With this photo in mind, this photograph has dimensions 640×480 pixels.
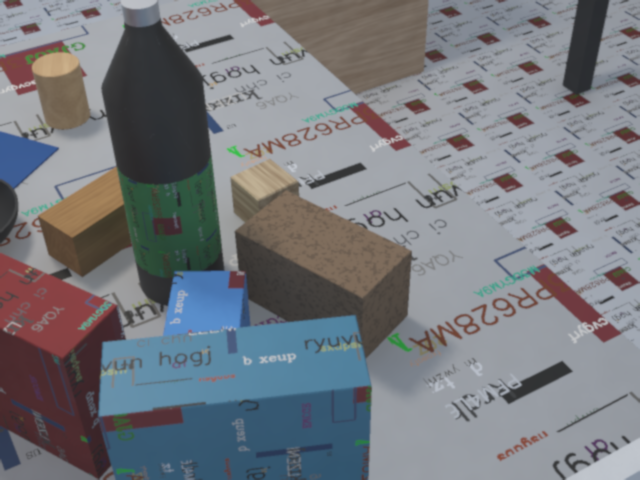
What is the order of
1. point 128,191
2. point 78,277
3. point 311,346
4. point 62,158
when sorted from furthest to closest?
point 62,158, point 78,277, point 128,191, point 311,346

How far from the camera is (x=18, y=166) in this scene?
1.10m

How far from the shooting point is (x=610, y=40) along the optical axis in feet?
8.47

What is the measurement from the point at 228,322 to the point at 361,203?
0.29 meters

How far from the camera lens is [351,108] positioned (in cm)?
118.7

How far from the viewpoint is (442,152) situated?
2.19 m

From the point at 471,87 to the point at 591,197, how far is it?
508mm

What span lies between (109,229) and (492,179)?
1.31 meters

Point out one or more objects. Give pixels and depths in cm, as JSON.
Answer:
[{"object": "box", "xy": [323, 268], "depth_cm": 83.4}, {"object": "block", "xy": [87, 225], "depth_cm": 93.4}]

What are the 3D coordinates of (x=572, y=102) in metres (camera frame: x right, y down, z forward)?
(0.644, -0.351, 2.348)

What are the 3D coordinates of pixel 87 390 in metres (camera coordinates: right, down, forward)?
(-0.180, 0.116, 0.712)

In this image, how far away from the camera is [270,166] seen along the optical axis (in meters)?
1.01

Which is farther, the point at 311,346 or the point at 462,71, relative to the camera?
the point at 462,71

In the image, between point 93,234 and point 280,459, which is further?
point 93,234

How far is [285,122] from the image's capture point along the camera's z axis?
45.86 inches

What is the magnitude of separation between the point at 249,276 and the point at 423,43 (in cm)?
163.4

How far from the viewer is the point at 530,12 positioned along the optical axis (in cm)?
271.0

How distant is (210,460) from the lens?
599 mm
